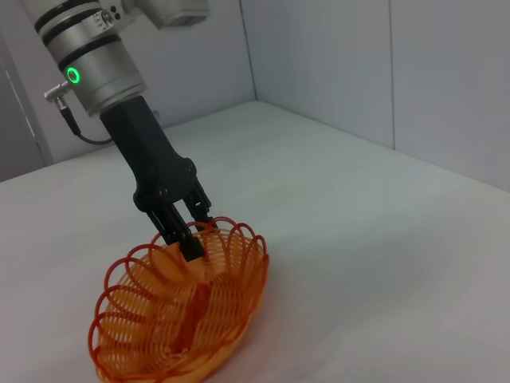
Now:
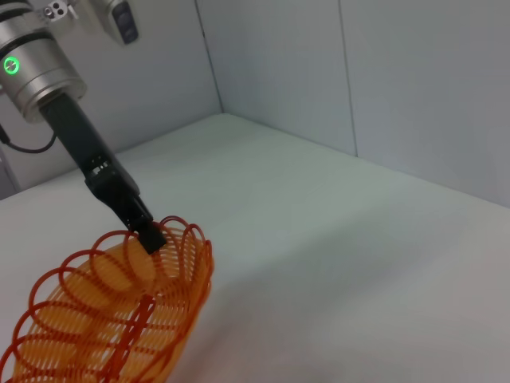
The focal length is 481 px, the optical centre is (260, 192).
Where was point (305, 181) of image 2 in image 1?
[339, 171]
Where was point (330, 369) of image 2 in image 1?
[364, 356]
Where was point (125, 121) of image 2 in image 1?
[159, 103]
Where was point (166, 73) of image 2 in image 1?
[203, 57]
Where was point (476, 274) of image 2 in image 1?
out of view
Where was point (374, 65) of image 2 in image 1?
[421, 55]
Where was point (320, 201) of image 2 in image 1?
[355, 191]
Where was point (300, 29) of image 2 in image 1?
[345, 16]
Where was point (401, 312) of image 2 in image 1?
[439, 304]
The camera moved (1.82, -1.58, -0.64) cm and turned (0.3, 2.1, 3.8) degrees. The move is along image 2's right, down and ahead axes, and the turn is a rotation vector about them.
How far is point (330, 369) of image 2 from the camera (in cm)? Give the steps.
Match in image 1: (364, 356)
Lens distortion: small
Without the rotation = (364, 356) rotated by (-0.3, -2.1, -3.8) degrees = (356, 351)
Disparity in x = 356 - 330 = 26 px
Pixels from centre = 356 - 260 = 96 px
Depth = (focal length * move right - pixels from centre * move ahead) / disparity = (481 * 1.82 - 96 * (-0.64)) / 26 = (875.42 - (-61.44)) / 26 = 936.86 / 26 = 36.0 cm
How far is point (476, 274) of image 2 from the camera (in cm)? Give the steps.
Match in image 1: out of view, so can't triangulate
Depth by eye ≈ 41.1 cm
